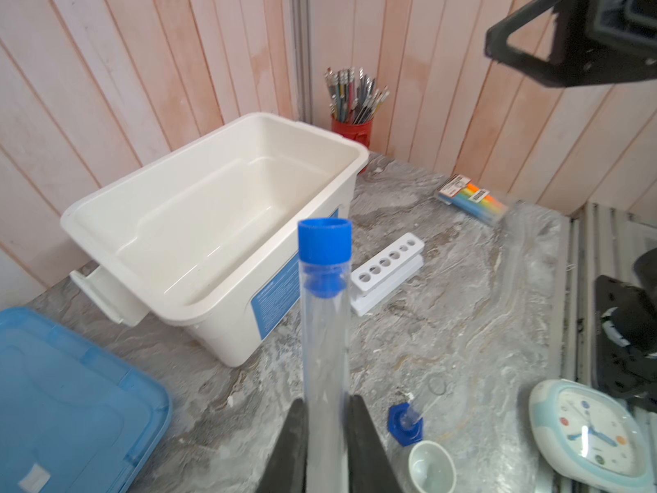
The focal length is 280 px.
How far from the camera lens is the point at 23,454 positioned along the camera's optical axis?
29.5 cm

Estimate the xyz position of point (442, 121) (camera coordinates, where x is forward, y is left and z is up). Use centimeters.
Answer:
(67.4, -27.5, 28.0)

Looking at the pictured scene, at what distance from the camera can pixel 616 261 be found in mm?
495

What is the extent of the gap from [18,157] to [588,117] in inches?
37.02

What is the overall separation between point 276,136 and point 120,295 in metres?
0.327

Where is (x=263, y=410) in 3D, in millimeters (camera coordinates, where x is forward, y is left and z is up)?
(332, 79, -188)

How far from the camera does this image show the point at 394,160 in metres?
0.712

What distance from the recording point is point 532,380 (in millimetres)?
359

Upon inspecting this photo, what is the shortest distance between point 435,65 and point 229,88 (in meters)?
0.457

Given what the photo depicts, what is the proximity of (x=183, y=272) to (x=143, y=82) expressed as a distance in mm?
310

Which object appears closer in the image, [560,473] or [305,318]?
[305,318]

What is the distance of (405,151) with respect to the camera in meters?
0.767

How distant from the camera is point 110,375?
35.1cm

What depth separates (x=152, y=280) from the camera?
41.0 cm

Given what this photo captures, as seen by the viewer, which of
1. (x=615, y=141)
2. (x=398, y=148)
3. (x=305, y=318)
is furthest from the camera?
(x=398, y=148)

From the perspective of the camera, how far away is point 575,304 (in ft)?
1.436

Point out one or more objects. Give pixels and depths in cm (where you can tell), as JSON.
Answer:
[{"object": "blue-based cylinder", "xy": [405, 420], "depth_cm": 31.8}, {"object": "white six-hole rack", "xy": [388, 264], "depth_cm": 42.9}, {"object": "clear blue-capped test tube", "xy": [323, 321]}, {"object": "small white bowl", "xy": [430, 466], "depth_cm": 29.0}]

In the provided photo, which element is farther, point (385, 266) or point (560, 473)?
point (385, 266)
